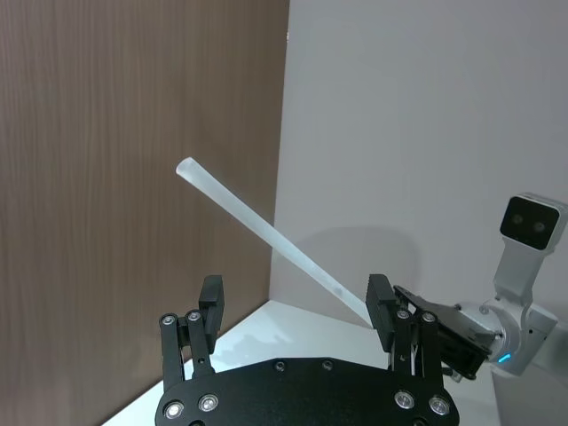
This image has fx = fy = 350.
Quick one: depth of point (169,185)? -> around 52.1 cm
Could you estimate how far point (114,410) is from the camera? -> around 49.5 cm
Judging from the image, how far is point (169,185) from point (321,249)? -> around 40.9 cm
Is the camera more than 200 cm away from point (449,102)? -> no
